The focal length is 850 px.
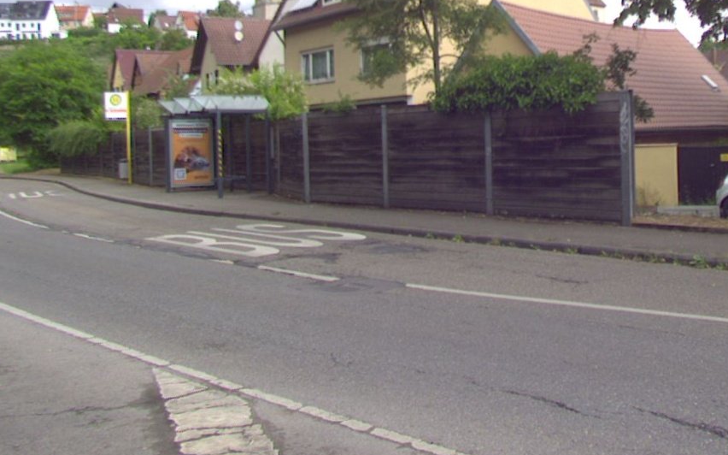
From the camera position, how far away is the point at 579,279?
945 centimetres

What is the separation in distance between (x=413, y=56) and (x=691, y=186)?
1113 cm

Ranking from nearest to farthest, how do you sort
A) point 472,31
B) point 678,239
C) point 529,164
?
point 678,239, point 529,164, point 472,31

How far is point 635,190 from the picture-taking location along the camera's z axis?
1280 centimetres

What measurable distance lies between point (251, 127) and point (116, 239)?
9.79 m

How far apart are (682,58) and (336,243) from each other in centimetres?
2672

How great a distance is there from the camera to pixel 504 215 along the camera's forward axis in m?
15.0

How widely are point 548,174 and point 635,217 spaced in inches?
70.2

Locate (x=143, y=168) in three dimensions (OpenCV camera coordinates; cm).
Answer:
(-788, -212, 3224)

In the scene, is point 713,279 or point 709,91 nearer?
point 713,279

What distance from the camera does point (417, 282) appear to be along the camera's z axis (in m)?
9.88

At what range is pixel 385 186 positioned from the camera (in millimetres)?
17696

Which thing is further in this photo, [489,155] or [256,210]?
[256,210]

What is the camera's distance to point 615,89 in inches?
602

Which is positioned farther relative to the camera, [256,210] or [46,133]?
[46,133]

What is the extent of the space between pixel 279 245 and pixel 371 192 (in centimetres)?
431

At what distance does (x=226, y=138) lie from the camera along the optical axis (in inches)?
1070

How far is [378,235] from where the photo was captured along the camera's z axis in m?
14.4

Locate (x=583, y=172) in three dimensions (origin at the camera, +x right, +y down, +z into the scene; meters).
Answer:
(3.56, -0.86, 13.48)

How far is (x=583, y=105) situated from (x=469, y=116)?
2.82 m

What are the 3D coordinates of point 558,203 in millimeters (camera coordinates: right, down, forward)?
(3247, -365, 13965)

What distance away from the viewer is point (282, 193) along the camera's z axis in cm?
2256

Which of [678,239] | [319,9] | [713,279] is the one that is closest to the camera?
[713,279]
